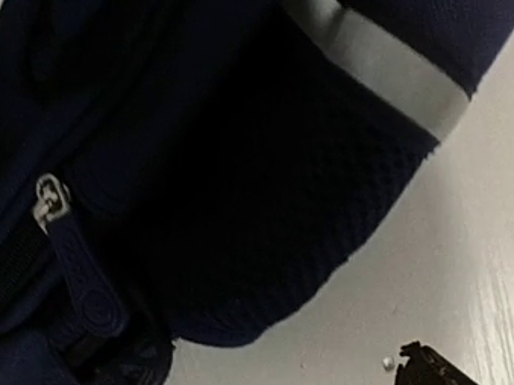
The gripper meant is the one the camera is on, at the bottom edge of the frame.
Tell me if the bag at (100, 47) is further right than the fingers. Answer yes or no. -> no
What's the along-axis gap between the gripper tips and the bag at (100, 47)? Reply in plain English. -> Ignoring sideways offset, the bag at (100, 47) is ahead of the fingertips along the tool axis by 4.2 centimetres.
